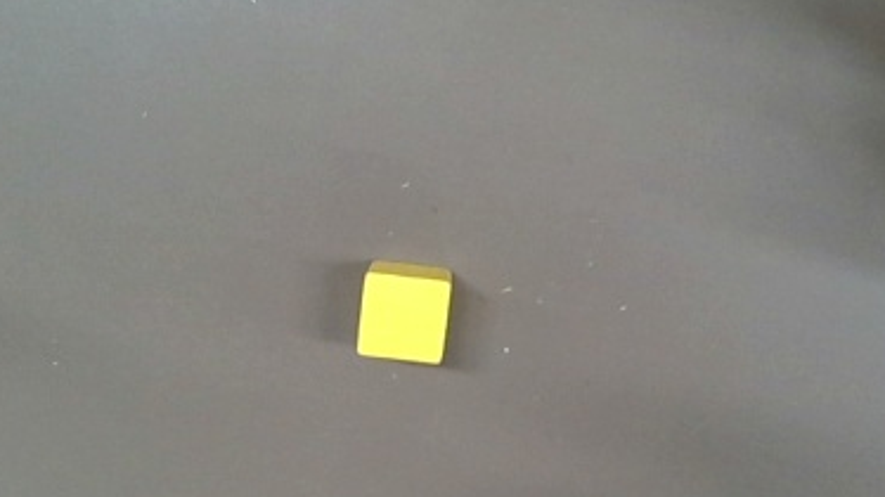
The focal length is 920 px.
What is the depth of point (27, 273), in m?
0.57
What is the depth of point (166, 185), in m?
0.56
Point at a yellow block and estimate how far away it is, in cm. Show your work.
Location: (403, 313)
Edges: (399, 358), (410, 266)
Span in the image = √((410 − 399)² + (358 − 266)²) = 93 px
Real span ≈ 5.3 cm
Depth = focal length × real span / span in the image = 920 × 5.3 / 93 = 52.4 cm
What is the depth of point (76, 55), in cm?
54.7
